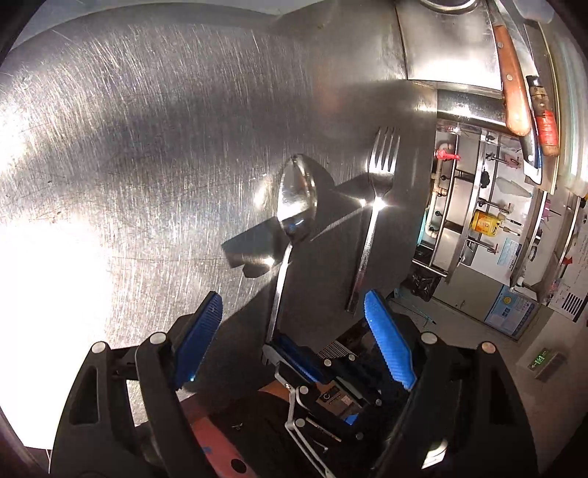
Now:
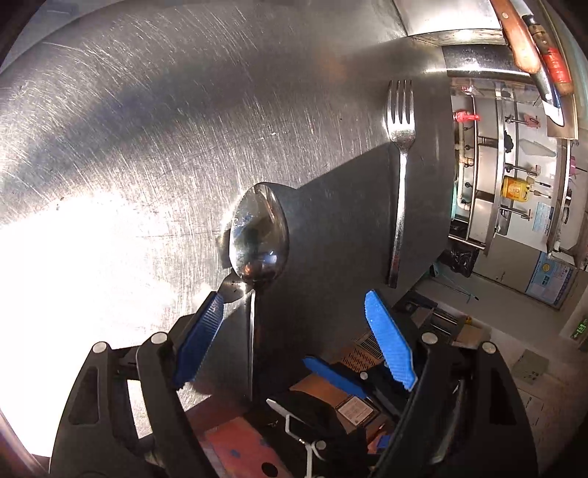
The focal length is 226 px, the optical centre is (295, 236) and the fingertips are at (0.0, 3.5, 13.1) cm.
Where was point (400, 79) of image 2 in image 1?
[389, 126]
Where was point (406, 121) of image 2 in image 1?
[387, 168]
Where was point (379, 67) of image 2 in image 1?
[372, 107]
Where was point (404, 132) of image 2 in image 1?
[383, 175]
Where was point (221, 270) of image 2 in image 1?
[202, 292]
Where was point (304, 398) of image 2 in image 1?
[267, 398]
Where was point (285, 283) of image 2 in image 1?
[258, 305]
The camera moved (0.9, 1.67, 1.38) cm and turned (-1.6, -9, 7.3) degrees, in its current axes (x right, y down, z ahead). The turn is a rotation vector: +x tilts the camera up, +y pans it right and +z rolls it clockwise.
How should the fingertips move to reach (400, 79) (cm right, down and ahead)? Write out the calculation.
Same point in image 1: (389, 126)
Lens distortion: too large to triangulate
Depth by eye ≈ 15.0 cm
Right of the camera ≈ 9.4 cm
Down from the camera ≈ -14.0 cm
From the fingertips = (right, down, depth) - fingertips = (9.4, -14.0, 15.0) - (0.0, 3.5, 13.1) = (9.4, -17.5, 1.9) cm
Is that point where the fingertips would close? no
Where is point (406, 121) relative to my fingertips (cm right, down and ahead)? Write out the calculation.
Same point in image 1: (387, 168)
Lens distortion: too large to triangulate
Depth by eye ≈ 14.8 cm
Right of the camera ≈ 9.0 cm
Down from the camera ≈ -9.2 cm
From the fingertips = (right, down, depth) - fingertips = (9.0, -9.2, 14.8) - (0.0, 3.5, 13.1) = (9.0, -12.7, 1.7) cm
Is that point where the fingertips would close? no
